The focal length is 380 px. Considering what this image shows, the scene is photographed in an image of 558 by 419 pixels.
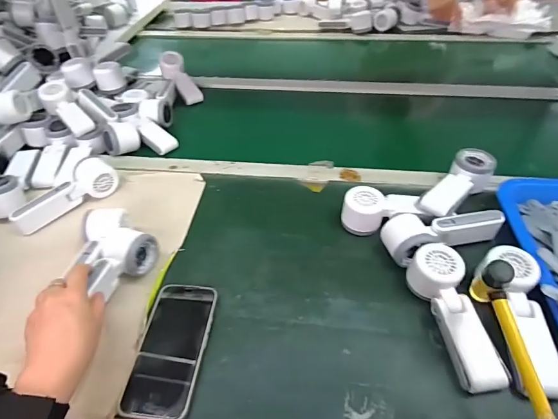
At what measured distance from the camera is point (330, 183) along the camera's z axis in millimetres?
655

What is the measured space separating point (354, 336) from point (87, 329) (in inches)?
11.80

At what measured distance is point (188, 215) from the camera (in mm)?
611

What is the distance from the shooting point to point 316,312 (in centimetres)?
47.9

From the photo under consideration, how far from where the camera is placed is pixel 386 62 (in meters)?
1.281

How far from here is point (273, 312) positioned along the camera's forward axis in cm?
48.2

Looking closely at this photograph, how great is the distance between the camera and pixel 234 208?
2.009 feet

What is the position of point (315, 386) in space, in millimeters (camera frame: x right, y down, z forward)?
(40, 196, 417)

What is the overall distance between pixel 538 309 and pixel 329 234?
0.266 m

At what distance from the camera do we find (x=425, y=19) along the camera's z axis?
1.226 m

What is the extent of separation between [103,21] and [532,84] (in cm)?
135.7

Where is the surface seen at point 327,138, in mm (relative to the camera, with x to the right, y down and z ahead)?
(182, -263, 1413)

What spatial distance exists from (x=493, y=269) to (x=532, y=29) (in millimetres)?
1087

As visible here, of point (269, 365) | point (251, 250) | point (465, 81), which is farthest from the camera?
point (465, 81)

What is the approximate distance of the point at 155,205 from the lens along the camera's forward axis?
62.3 cm

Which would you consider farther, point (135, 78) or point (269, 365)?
point (135, 78)

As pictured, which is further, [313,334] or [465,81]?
[465,81]

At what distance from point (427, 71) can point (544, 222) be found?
0.886m

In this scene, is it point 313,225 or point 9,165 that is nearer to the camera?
point 313,225

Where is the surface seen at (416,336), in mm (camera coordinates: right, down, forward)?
(164, 152, 455)

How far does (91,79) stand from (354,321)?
0.747 meters

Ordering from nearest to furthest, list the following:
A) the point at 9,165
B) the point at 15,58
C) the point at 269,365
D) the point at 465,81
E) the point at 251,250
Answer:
the point at 269,365, the point at 251,250, the point at 9,165, the point at 15,58, the point at 465,81

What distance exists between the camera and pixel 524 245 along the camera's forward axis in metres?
0.505
